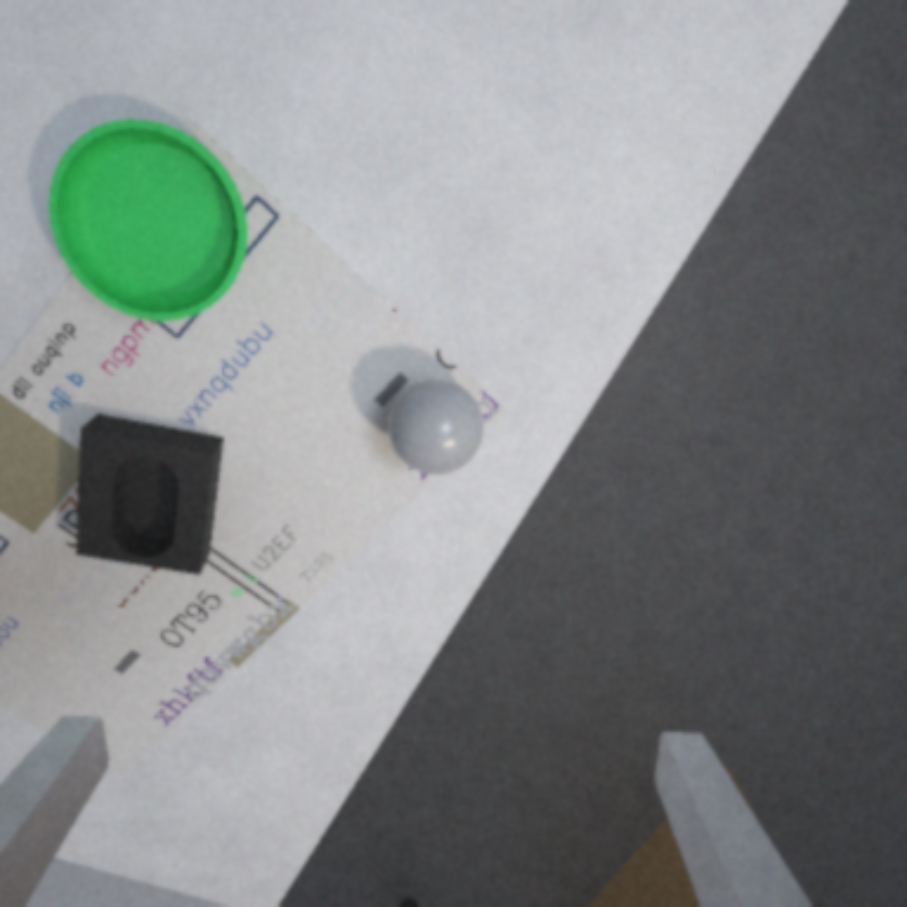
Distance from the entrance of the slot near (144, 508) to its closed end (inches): 0.9
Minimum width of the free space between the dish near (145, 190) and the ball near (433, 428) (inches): 4.3
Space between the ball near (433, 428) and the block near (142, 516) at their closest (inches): 4.1
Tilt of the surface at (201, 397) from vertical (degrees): 90
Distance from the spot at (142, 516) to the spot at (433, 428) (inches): 8.2
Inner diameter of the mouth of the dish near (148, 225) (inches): 3.7
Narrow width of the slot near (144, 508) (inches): 1.5
